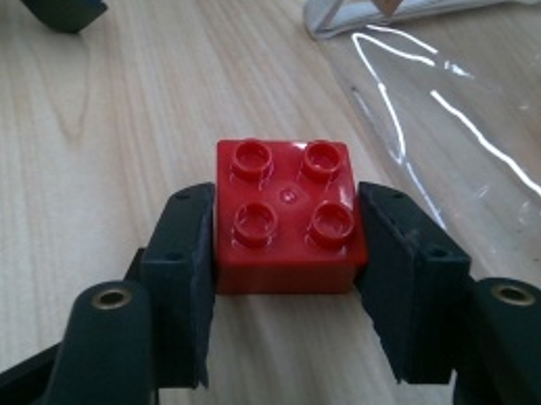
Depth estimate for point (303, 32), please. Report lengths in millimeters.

Somewhere near 160 millimeters.

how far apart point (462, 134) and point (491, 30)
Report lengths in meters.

About 0.056 meters.

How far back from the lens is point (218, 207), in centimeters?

That's 8.9 centimeters.

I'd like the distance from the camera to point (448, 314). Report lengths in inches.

The depth is 2.8 inches.

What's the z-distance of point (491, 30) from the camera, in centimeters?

I'd estimate 17.0 centimeters.

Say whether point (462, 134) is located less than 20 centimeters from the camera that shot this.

yep

